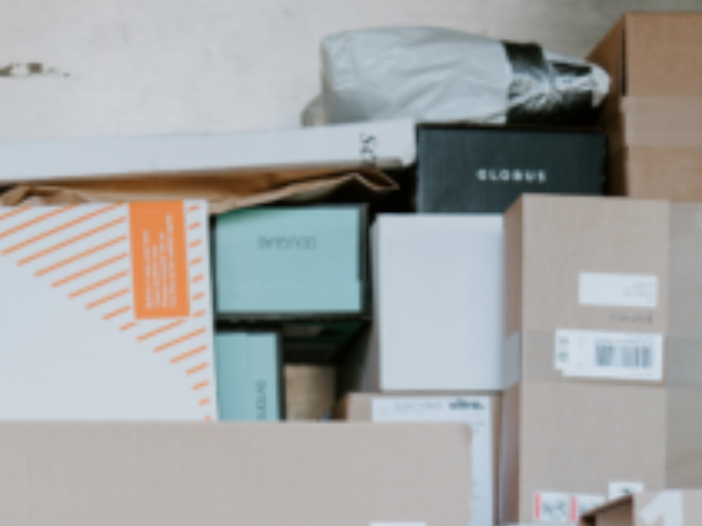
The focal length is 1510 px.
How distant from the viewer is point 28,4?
2.34 meters

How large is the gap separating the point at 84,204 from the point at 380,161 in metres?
0.37

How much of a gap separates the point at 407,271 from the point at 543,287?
0.59 feet

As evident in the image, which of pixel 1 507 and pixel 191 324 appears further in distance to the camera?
pixel 191 324

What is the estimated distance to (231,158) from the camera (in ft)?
6.08

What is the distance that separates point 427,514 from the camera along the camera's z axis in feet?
4.96

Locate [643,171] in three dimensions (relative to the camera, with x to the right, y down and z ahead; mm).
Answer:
(359, -112, 1939)

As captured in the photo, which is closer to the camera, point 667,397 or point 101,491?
point 101,491

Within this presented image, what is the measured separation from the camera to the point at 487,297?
6.18ft

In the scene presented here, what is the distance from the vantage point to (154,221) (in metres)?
1.82

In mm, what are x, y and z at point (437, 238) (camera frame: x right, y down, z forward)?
(103, -30, 1890)

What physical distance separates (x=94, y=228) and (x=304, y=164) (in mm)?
272

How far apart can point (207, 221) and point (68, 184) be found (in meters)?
0.19

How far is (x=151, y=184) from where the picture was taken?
189cm

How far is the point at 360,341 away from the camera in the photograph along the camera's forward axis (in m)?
2.02

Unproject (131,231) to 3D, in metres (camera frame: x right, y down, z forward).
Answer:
(-0.27, -0.04, 1.81)

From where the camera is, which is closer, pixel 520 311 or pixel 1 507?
pixel 1 507

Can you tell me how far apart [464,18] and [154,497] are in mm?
1216

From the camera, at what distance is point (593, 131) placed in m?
2.00

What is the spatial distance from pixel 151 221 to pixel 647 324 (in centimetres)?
60

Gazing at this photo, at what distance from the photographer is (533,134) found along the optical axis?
6.52 ft
